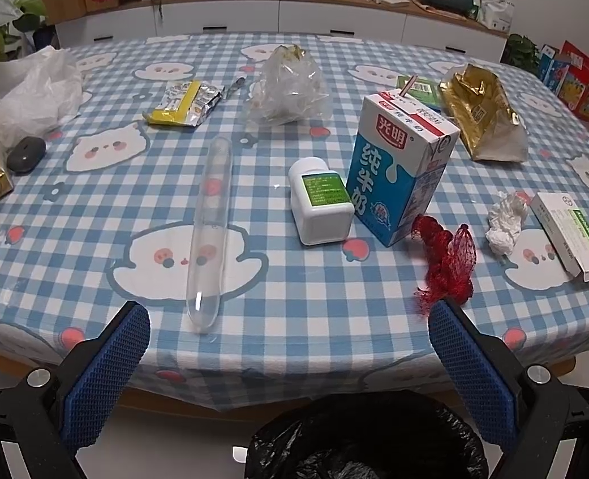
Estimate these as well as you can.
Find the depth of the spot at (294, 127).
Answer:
Approximately 386 millimeters.
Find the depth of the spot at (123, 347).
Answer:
Approximately 89 millimeters.
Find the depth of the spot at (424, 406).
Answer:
Approximately 386 millimeters.
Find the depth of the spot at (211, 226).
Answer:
Approximately 286 millimeters.
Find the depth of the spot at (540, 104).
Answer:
Approximately 512 millimeters.
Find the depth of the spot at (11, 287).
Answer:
Approximately 229 millimeters.
